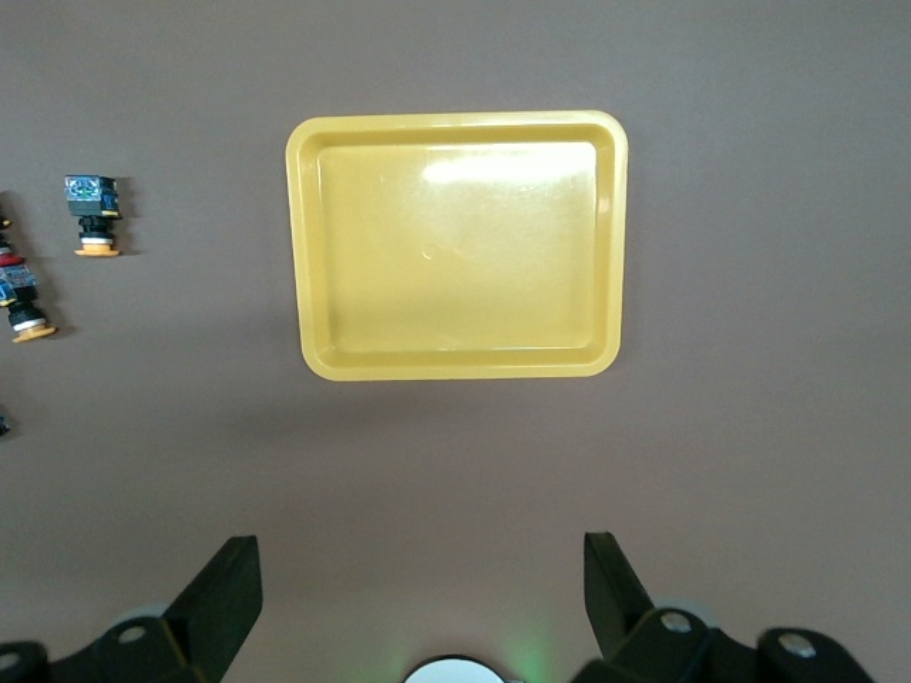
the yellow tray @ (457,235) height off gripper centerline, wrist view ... up: 124 mm
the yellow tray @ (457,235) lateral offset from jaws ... right: 13 mm
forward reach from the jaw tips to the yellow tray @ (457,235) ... 427 mm
